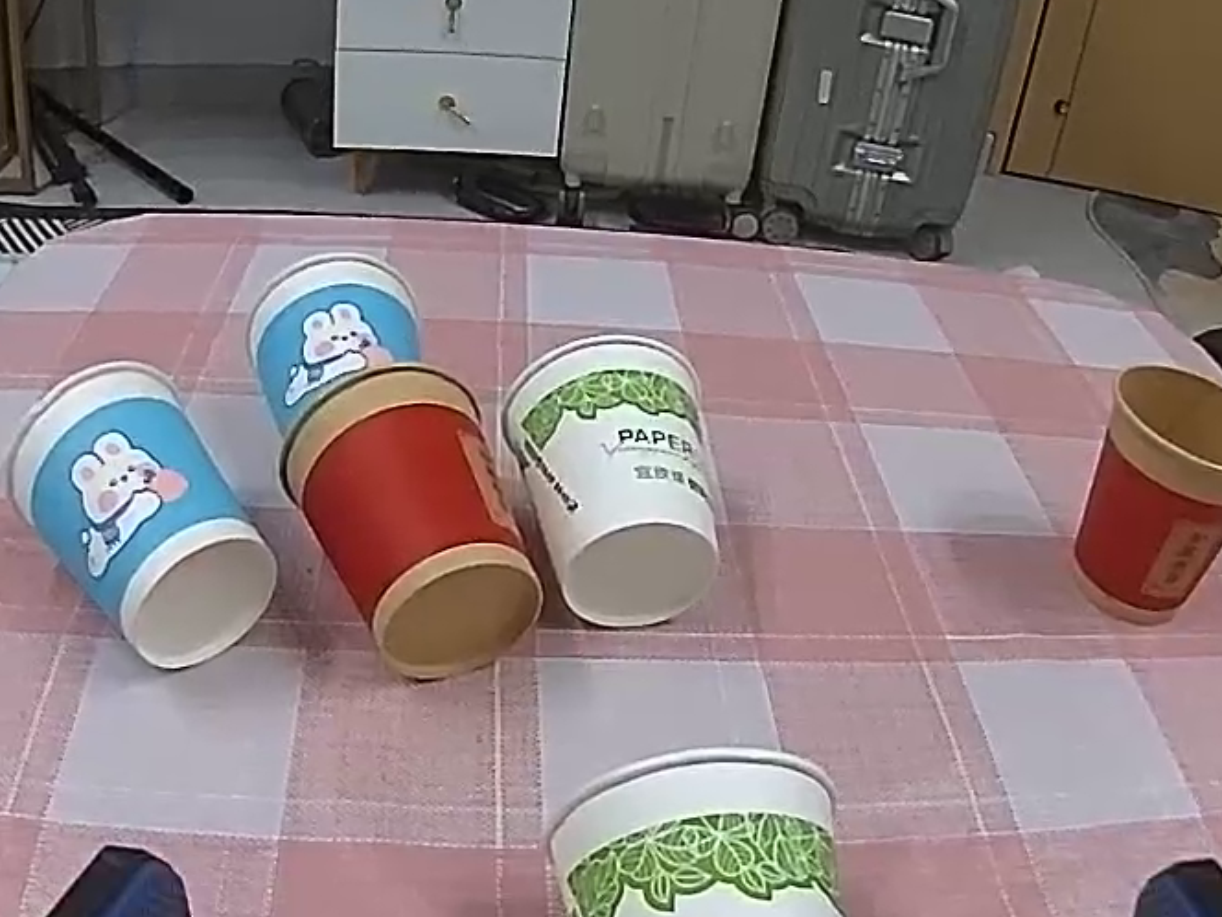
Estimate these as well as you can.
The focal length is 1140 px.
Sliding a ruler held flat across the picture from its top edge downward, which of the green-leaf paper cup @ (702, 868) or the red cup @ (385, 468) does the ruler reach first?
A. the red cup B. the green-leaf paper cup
A
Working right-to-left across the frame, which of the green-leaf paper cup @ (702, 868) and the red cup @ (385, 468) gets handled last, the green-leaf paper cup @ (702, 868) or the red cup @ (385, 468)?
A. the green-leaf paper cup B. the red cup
B
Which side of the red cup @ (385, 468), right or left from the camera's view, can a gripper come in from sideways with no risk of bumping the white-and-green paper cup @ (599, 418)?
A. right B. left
B
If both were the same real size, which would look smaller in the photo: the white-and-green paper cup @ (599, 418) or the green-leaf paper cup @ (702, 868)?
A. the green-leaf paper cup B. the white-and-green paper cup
B
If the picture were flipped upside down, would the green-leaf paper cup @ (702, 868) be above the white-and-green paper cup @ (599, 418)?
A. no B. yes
B
